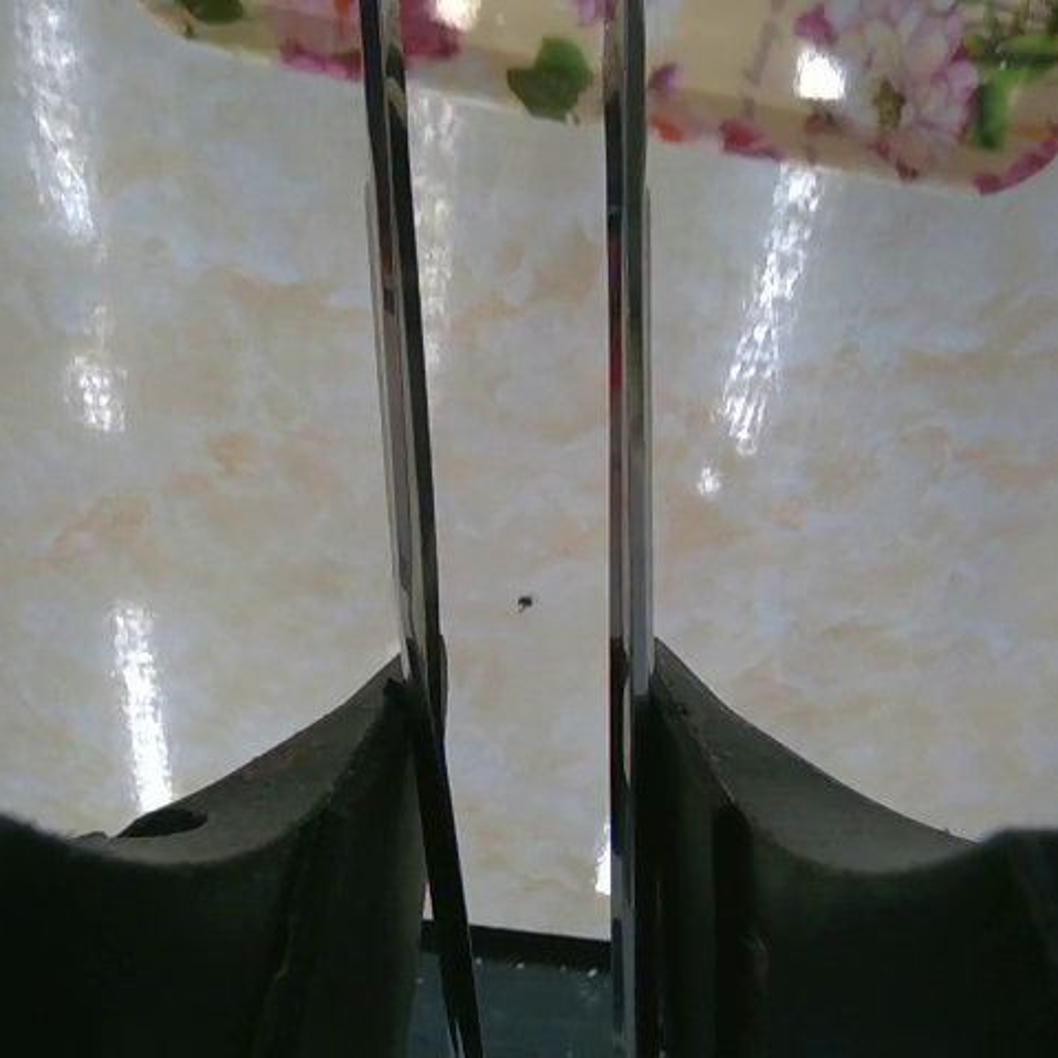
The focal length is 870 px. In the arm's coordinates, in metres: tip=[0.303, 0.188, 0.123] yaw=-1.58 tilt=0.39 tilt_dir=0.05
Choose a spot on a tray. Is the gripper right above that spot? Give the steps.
Tray: pixel (959, 93)
Where the gripper would land: (551, 426)
Error right in the picture ~ 0.094 m
Error up in the picture ~ 0.087 m
Picture right, in the arm's axes = (cos(yaw), sin(yaw)) = (cos(-1.58), sin(-1.58)) = (-0.009, -1.000)
Picture up, in the arm's axes = (-sin(yaw), cos(yaw)) = (1.000, -0.009)
Move = error right * picture right + error up * picture up = 0.094 * (-0.009, -1.000) + 0.087 * (1.000, -0.009) = (0.086, -0.095) m
Goal = tip + move = (0.303, 0.188) + (0.086, -0.095) = (0.389, 0.093) m
Length of the move = sqrt(0.086**2 + (-0.095)**2) = 0.128 m
Lined up (within 0.02 m)? 0.128 >= 0.02, so no
